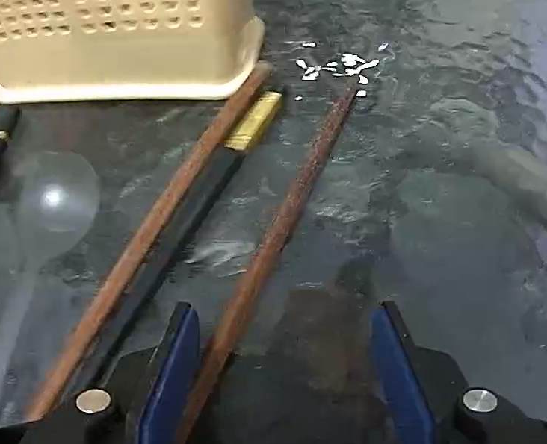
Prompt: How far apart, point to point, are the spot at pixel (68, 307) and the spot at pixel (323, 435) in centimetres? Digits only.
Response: 8.9

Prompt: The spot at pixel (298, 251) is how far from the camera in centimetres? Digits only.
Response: 14.8

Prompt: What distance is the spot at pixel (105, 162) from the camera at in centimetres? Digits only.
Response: 17.2

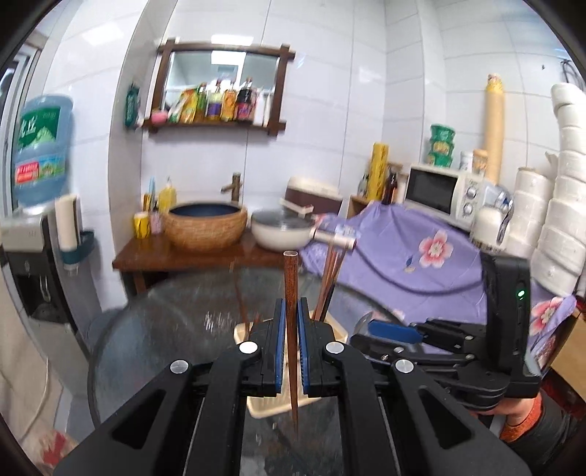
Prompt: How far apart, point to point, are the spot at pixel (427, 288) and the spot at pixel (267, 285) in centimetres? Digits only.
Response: 59.8

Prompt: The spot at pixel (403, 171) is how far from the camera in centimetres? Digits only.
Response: 112.5

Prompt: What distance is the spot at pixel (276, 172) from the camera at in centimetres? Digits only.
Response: 122.5

